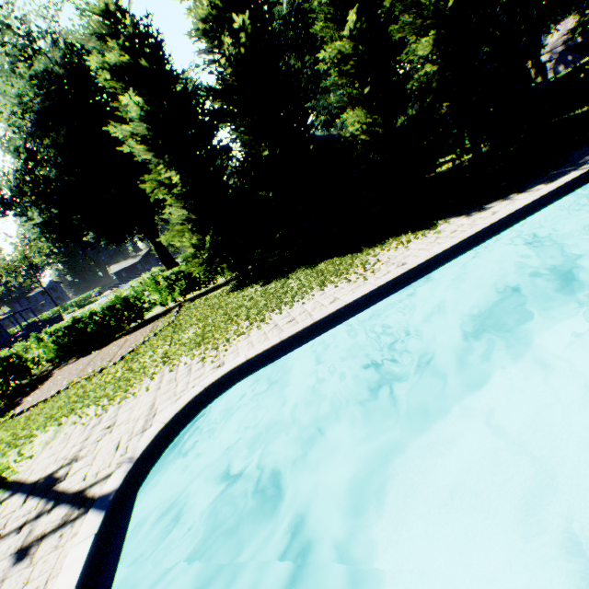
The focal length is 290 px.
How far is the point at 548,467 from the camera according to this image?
461 cm

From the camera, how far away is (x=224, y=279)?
17.2m

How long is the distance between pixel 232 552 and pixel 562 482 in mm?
5888

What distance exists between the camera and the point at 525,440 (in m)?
5.10

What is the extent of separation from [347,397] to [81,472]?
17.6 feet

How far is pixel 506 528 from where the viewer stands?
423 cm

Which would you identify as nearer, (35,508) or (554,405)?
(35,508)

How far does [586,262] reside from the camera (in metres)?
8.25

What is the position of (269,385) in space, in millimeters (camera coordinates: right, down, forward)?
(-558, 2000, 6496)

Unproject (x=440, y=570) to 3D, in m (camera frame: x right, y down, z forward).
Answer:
(2.07, 3.92, 4.18)

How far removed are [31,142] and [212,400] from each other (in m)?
25.0

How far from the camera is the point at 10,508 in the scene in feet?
16.3

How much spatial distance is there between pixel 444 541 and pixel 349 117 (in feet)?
53.2

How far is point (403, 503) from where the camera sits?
16.9ft

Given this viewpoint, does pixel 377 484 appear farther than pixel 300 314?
No

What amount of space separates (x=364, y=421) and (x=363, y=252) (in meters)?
5.20

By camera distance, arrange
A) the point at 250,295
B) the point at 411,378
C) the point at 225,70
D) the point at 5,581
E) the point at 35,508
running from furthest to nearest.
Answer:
the point at 225,70 → the point at 250,295 → the point at 411,378 → the point at 35,508 → the point at 5,581

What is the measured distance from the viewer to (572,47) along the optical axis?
60250 mm

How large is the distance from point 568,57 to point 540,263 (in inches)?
3399

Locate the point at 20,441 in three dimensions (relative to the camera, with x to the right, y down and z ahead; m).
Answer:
(-6.94, 3.72, 7.47)

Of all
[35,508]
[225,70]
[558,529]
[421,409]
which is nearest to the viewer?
[558,529]

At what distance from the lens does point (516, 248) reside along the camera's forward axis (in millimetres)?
7688

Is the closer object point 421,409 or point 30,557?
point 30,557
